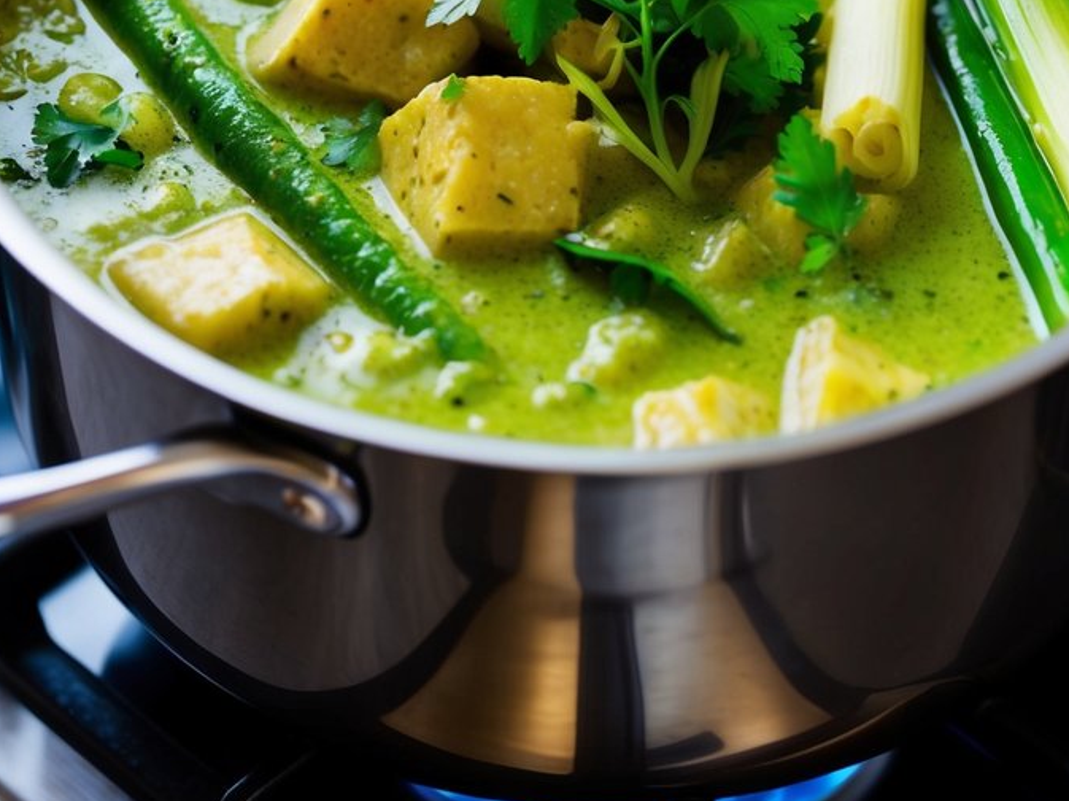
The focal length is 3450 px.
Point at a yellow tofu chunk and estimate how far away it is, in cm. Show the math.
Position in the image: (362, 26)
Endpoints: (248, 50), (464, 19)
Size in the image = √((464 - 248)² + (50 - 19)²) = 218 px
True size ≈ 3.6 cm
Distance from the camera = focal length · true size / size in the image = 3450 · 3.6 / 218 = 57.0 cm
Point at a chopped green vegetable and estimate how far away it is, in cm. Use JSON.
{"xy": [971, 58], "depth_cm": 58.0}
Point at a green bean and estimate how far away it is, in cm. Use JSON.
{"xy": [246, 126], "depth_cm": 56.0}
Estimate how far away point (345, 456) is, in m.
0.449
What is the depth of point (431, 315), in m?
0.529
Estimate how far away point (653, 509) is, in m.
0.448
